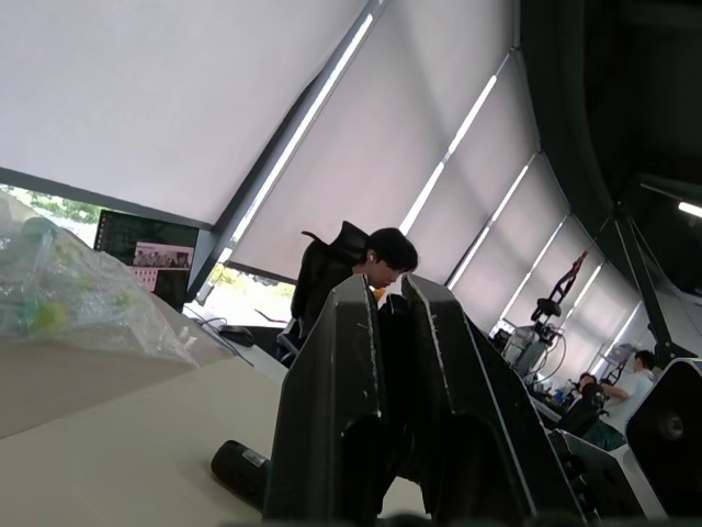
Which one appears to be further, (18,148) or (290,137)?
(290,137)

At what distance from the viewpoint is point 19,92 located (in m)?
0.767

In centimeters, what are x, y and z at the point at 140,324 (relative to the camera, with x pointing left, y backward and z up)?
(26.9, -55.4, -8.1)

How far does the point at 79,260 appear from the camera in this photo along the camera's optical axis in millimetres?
521

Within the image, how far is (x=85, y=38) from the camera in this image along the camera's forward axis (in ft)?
2.725

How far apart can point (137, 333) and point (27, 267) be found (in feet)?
0.459

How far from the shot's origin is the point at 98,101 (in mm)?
923

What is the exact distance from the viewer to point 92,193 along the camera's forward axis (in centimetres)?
101.3

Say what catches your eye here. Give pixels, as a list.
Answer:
- person (373, 265)

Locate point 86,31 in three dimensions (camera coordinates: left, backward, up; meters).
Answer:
(0.509, -0.825, 0.445)

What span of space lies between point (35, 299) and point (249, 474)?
11.03 inches

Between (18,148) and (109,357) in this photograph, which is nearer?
(109,357)

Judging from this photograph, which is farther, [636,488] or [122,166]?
[122,166]

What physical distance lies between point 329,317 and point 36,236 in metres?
0.530

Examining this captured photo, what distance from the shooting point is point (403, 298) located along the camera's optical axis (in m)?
0.089

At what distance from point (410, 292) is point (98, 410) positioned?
41.9cm

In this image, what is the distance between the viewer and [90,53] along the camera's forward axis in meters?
0.854

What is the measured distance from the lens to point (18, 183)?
83.3 centimetres
